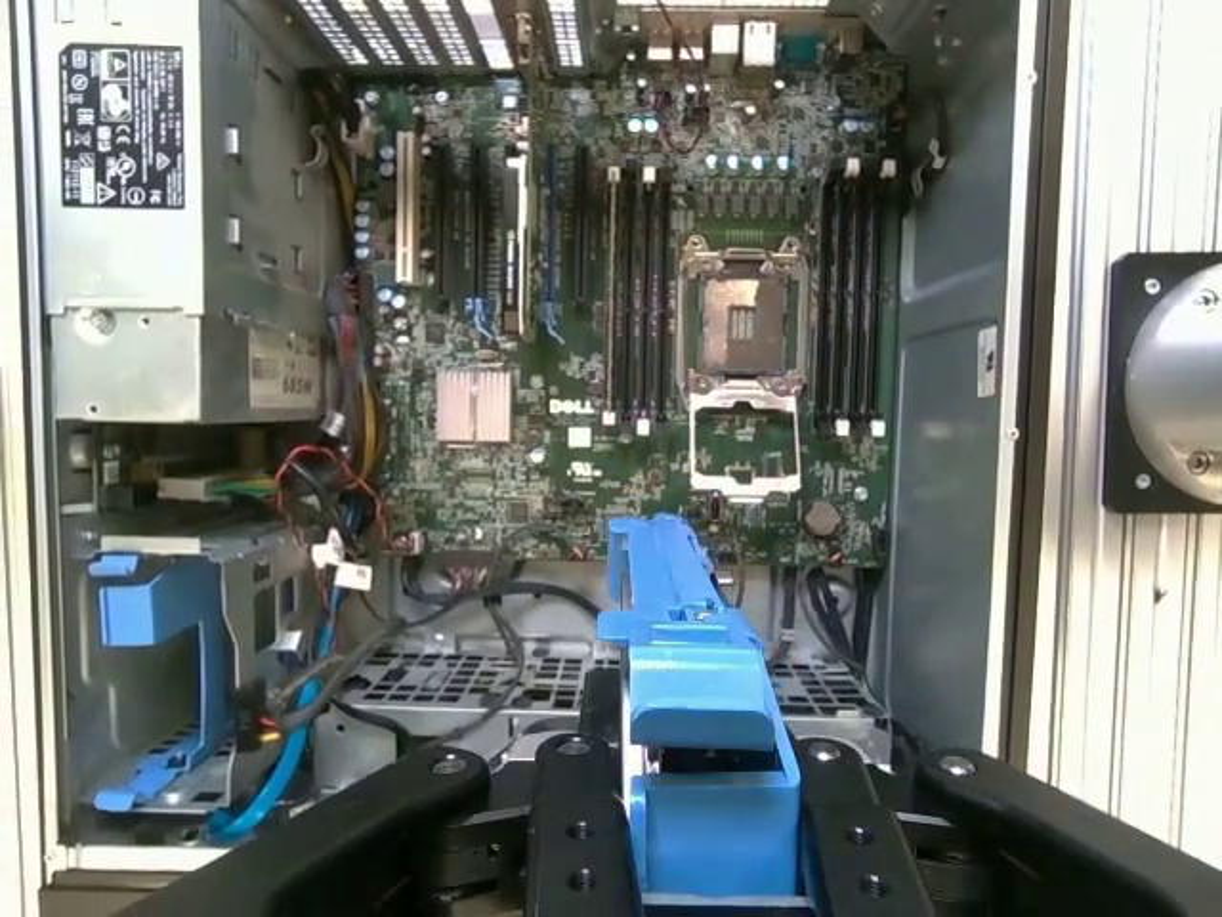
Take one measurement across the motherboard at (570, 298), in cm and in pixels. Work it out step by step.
Actual size ≈ 31.4 cm
Edges: (367, 293), (893, 308)
Size in pixels = √((893 - 367)² + (308 - 293)²) = 526 px
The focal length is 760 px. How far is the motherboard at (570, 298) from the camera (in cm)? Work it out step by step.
Depth = focal length × actual size / size in pixels = 760 × 31.4 / 526 = 45.4 cm
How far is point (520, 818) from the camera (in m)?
0.103
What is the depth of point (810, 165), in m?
0.443
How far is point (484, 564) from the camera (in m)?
0.467
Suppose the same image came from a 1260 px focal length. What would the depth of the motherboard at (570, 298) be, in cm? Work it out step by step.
Depth = focal length × actual size / size in pixels = 1260 × 31.4 / 526 = 75.2 cm
